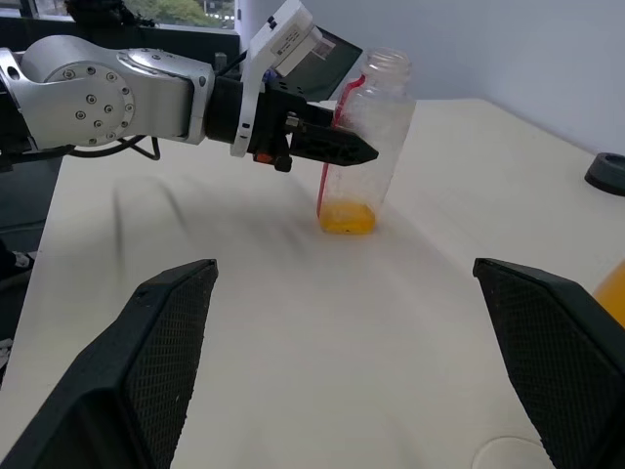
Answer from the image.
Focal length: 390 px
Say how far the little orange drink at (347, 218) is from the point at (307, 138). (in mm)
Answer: approximately 93 mm
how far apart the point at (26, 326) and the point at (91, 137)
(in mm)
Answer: approximately 134 mm
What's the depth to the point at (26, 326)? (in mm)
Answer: approximately 249 mm
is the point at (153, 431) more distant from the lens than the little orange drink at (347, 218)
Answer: no
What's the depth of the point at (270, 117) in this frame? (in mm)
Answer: approximately 303 mm
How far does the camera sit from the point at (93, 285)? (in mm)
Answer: approximately 283 mm
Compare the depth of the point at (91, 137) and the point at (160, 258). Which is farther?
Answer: the point at (160, 258)
